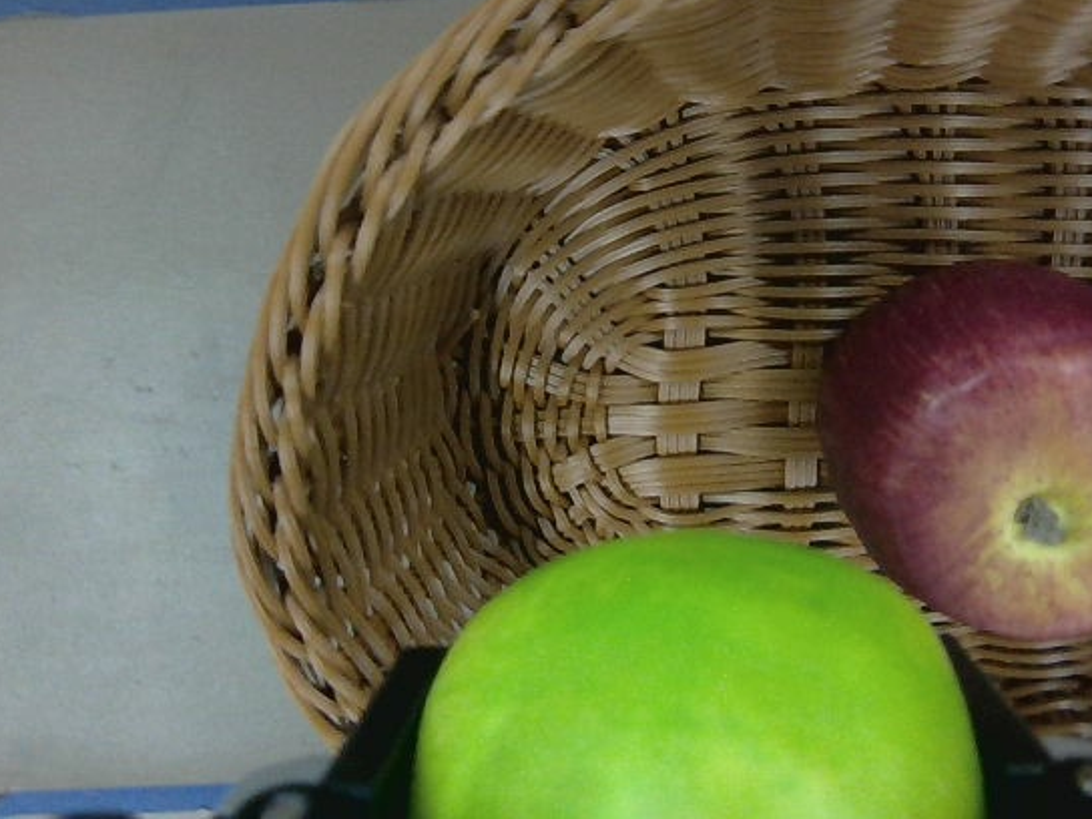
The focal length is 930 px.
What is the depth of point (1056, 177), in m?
0.229
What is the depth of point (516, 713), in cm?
11.4
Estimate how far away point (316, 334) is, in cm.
17.6
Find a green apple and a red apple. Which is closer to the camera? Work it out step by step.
Green apple: at (667, 673), depth: about 11.0 cm
Red apple: at (1014, 428), depth: about 17.5 cm
Depths: 11.0 < 17.5
Closer to the camera: green apple
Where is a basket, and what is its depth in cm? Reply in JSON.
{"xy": [583, 251], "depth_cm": 23.4}
